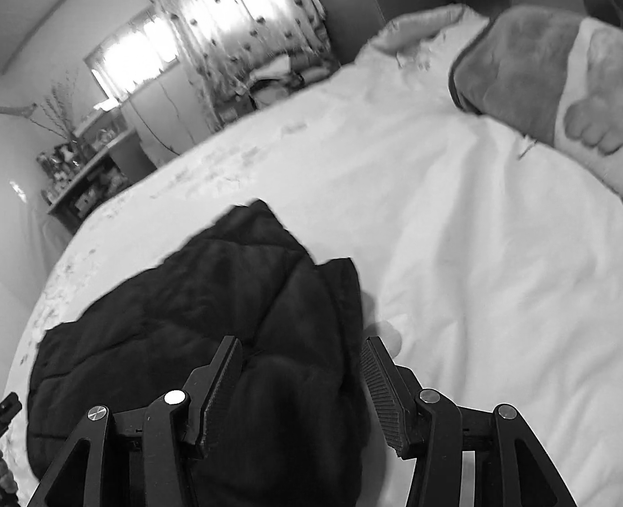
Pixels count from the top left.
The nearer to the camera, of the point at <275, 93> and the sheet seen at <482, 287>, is the sheet seen at <482, 287>.
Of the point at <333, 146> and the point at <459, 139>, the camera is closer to the point at <459, 139>.
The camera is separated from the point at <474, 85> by 0.386 m.
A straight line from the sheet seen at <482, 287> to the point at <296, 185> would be 0.315 m long.
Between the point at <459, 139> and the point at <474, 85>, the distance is 0.161 m.
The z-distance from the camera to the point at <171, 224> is 0.530 m.
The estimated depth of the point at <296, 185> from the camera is 0.435 m.
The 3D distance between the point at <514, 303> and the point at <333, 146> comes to 0.406 m.
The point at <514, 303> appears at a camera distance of 0.188 m.
